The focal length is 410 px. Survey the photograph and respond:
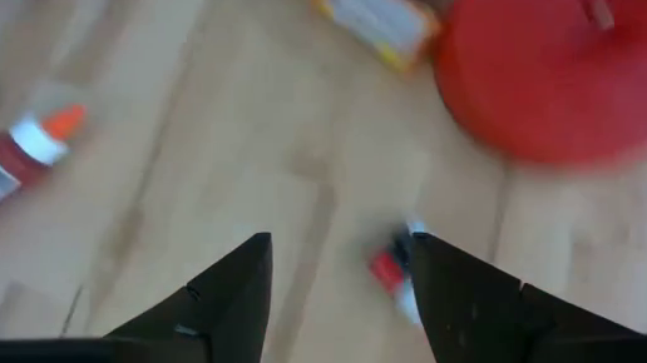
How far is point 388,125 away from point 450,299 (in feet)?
0.577

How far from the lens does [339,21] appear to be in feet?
0.831

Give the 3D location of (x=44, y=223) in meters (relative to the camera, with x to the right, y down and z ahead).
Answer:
(-0.175, 0.026, 0.247)

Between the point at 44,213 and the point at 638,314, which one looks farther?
the point at 44,213

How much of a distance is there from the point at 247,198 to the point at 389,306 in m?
0.103

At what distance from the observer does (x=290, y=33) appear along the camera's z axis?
27.1 centimetres

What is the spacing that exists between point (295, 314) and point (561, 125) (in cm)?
17.9

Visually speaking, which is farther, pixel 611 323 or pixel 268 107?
pixel 268 107

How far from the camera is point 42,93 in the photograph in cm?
26.9

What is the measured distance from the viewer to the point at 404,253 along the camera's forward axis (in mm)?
218

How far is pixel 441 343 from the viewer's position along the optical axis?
0.094m

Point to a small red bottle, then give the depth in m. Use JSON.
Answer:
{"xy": [395, 269], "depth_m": 0.216}

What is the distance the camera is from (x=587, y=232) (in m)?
0.233

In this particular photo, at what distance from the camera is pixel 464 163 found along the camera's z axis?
24.5 centimetres

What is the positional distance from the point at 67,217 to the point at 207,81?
12.3 cm

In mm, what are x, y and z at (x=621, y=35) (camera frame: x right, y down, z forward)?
(161, -79, 225)

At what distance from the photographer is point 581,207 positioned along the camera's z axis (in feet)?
0.776

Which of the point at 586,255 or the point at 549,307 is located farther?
the point at 586,255
